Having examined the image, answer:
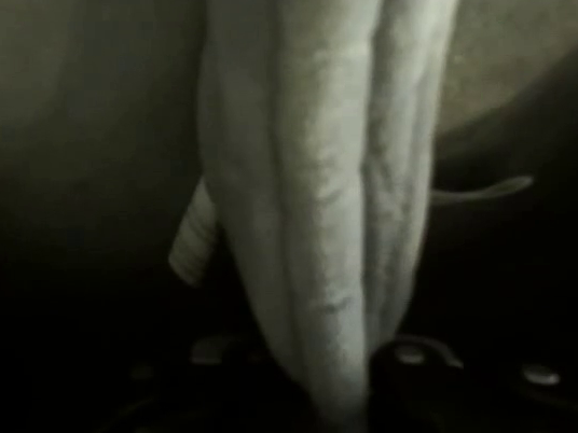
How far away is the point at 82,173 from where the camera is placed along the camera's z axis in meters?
0.129

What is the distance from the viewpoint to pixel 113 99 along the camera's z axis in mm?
120

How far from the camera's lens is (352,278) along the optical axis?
113 mm

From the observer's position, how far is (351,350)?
11.7 centimetres

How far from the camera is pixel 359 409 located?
0.120m

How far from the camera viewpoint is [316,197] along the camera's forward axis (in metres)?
0.106

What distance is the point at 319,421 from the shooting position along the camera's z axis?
0.342 ft

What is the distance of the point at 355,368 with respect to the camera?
0.118 meters
